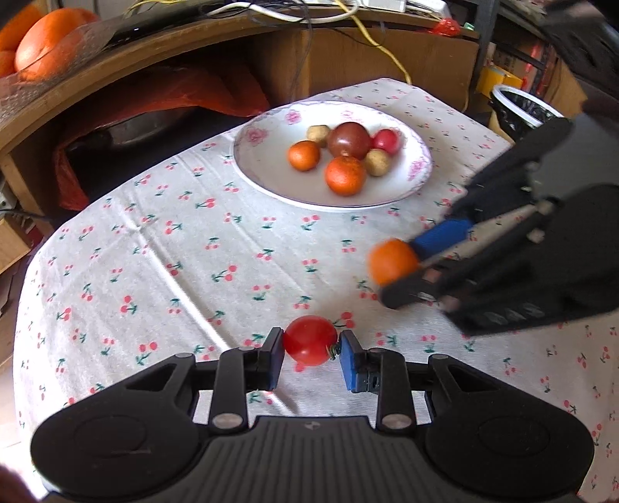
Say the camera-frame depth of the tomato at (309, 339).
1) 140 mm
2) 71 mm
1
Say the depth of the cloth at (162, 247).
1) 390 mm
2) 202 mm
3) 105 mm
2
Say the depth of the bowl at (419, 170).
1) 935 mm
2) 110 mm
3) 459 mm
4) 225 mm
4
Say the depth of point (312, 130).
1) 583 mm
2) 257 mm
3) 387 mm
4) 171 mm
2
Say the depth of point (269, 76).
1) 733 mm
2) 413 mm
2
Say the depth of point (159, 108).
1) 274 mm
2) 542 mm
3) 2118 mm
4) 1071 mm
1
